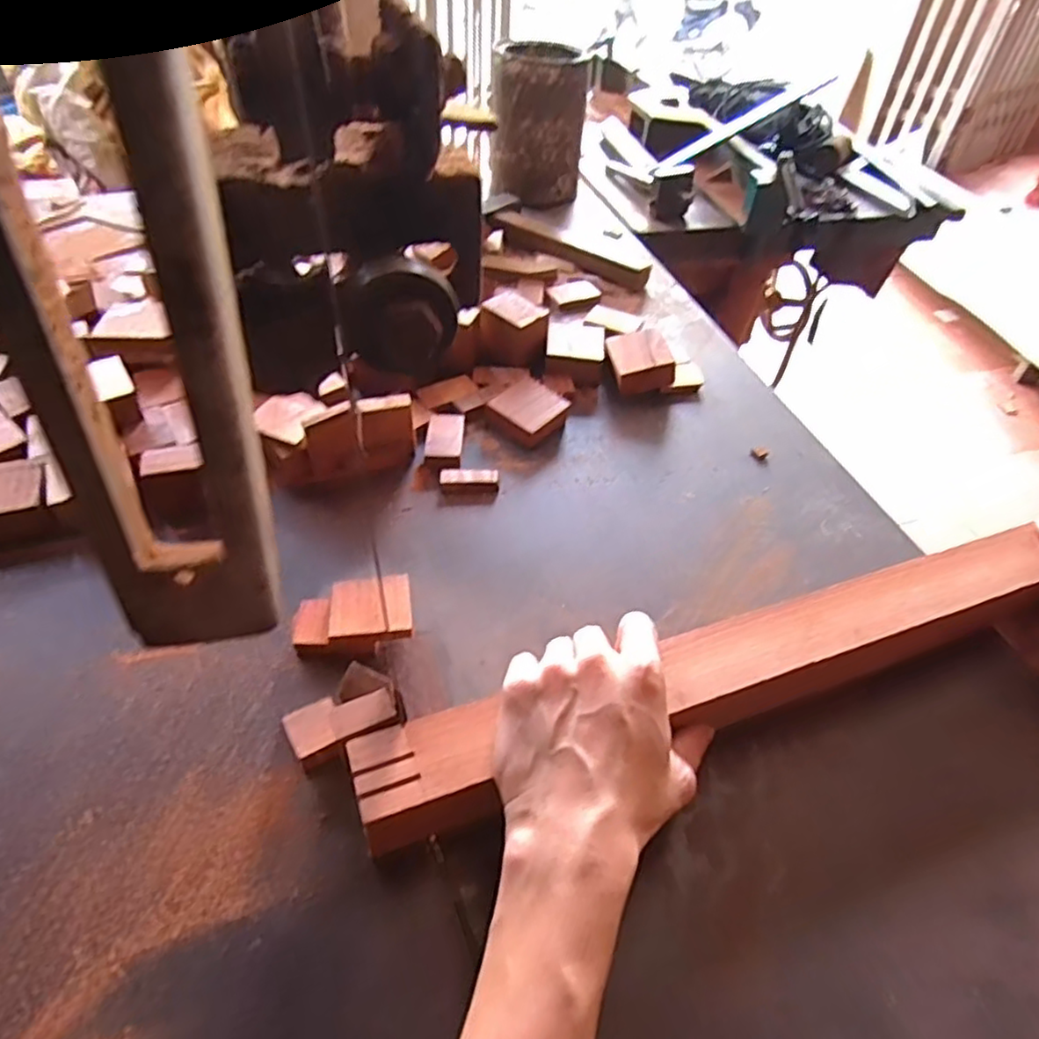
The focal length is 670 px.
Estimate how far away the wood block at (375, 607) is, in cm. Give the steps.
Endpoints: (328, 607), (412, 607)
Physical span: about 5.4 cm
Span in the image = 412 - 328 = 84 px
Depth = focal length * physical span / span in the image = 670 * 5.4 / 84 = 43.1 cm
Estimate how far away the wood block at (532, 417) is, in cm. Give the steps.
Endpoints: (499, 393), (557, 432)
Physical span: about 6.3 cm
Span in the image = sqrt((557 - 499)^2 + (432 - 393)^2) = 70 px
Depth = focal length * physical span / span in the image = 670 * 6.3 / 70 = 60.3 cm
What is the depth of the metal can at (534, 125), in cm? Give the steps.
Endpoints: (543, 42), (531, 208)
Physical span: about 22.7 cm
Span in the image = sqrt((543 - 531)^2 + (208 - 42)^2) = 166 px
Depth = focal length * physical span / span in the image = 670 * 22.7 / 166 = 91.6 cm
